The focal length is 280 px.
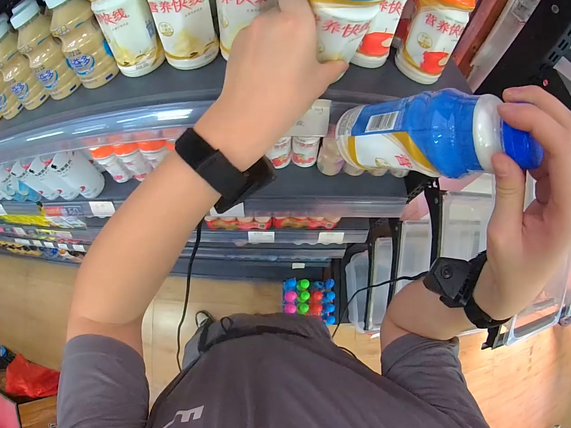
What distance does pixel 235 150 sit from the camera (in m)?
0.195

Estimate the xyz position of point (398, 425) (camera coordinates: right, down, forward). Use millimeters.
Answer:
(104, 185, 179)

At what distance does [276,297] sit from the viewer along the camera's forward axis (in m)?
1.531

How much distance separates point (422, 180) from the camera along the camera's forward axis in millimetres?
575

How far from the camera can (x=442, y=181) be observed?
0.511 m

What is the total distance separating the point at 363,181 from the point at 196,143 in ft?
1.496

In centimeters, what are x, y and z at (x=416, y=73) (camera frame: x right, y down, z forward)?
(16.7, -17.5, 29.1)

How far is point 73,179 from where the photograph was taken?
47.1 cm

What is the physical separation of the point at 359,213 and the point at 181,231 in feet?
1.823

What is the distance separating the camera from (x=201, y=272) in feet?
4.651

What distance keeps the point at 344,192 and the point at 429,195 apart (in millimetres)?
196

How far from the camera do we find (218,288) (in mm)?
1613

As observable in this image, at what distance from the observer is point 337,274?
1.344 metres

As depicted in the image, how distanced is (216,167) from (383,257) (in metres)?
0.838

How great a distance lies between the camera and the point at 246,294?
5.205 feet

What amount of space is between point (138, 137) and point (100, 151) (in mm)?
104

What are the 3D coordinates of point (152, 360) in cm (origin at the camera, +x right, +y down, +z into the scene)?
(-86.5, 97.2, 150.5)
